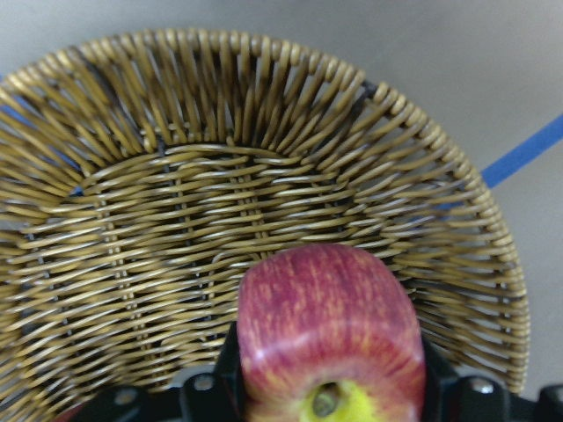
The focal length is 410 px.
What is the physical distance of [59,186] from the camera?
0.16 meters

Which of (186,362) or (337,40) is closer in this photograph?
(337,40)

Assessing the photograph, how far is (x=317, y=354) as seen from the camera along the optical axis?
4.33 inches

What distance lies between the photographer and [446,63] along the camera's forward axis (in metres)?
0.17

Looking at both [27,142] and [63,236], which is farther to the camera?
[63,236]

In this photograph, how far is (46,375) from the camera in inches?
7.42

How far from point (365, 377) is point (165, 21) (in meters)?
0.15

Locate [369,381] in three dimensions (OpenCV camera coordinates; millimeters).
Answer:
(23, 48, 115)

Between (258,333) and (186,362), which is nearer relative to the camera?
(258,333)

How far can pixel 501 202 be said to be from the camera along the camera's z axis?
0.19 metres

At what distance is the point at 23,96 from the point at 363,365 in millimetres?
131

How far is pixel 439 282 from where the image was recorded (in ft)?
0.59

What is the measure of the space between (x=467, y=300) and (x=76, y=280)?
17.0 cm

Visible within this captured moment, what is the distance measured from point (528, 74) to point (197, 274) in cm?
17.0

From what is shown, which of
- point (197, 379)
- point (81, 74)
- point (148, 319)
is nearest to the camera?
point (197, 379)

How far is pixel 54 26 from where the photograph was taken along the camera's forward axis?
16.1cm

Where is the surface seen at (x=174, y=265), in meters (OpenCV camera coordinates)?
(-0.051, 0.024, 0.182)

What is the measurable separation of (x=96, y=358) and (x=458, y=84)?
8.08 inches

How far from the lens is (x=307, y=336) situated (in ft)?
0.36

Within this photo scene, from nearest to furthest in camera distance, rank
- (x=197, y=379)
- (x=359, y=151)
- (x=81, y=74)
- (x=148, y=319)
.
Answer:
(x=197, y=379) → (x=81, y=74) → (x=359, y=151) → (x=148, y=319)

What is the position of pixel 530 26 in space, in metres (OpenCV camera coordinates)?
(0.101, -0.077, 0.172)

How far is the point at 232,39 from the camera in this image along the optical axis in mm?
126

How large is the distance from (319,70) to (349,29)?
0.157 feet
